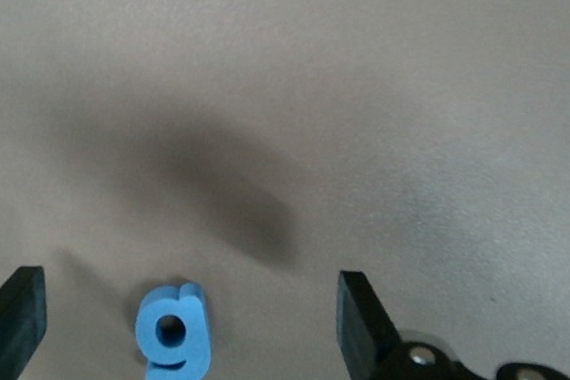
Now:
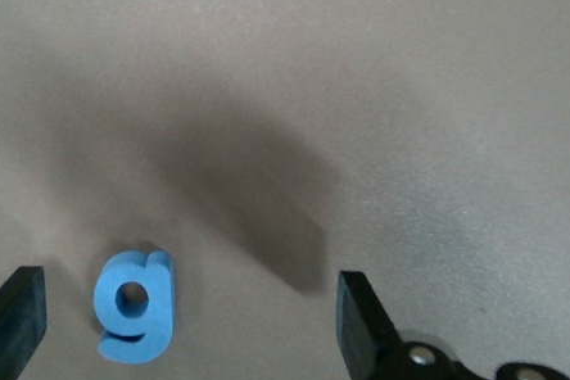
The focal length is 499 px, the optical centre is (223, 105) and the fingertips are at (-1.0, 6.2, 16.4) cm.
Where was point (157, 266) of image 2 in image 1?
[190, 298]
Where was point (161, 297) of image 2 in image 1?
[196, 326]
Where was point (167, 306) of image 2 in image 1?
[203, 333]
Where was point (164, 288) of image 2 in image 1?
[199, 317]
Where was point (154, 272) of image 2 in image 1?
[188, 304]
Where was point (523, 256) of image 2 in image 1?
[523, 245]
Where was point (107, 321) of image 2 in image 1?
[150, 352]
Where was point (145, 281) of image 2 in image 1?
[181, 313]
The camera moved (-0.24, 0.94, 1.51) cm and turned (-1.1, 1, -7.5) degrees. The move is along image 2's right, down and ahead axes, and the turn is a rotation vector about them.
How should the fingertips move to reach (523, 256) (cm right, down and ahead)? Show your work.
Same point in image 1: (523, 245)
Lens distortion: small
With the camera's turn undone = (523, 245) rotated by (1.1, -1, 7.5) degrees = (490, 270)
Shift in x = 490 - 523 = -33 px
Pixels from centre = 490 - 223 = 267 px
Depth = (focal length * move right - pixels from centre * move ahead) / shift = (499 * (-0.24) - 267 * 1.51) / (-33) = (-119.76 - 403.17) / (-33) = -522.93 / (-33) = 15.8 cm
Right of the camera = (x - centre x) * depth / focal length = (523 - 223) * 15.8 / 499 = 9.5 cm
Down from the camera = (y - centre y) * depth / focal length = (256 - 105) * 15.8 / 499 = 4.8 cm
From the fingertips = (right, down, depth) - fingertips = (9.5, 4.8, 15.8) - (-1.0, 6.2, 16.4) = (10.5, -1.4, -0.6) cm
Between the fingers? no
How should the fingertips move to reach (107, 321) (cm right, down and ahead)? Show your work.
Same point in image 1: (150, 352)
Lens distortion: small
With the camera's turn undone = (150, 352) rotated by (1.1, -1, 7.5) degrees = (111, 329)
Shift in y = 329 - 321 = 8 px, too small to triangulate
Depth ~ 14.8 cm
Right of the camera = (x - centre x) * depth / focal length = (107 - 223) * 14.8 / 499 = -3.4 cm
Down from the camera = (y - centre y) * depth / focal length = (321 - 105) * 14.8 / 499 = 6.4 cm
From the fingertips = (right, down, depth) - fingertips = (-3.4, 6.4, 14.8) - (-1.0, 6.2, 16.4) = (-2.4, 0.2, -1.6) cm
Between the fingers? maybe
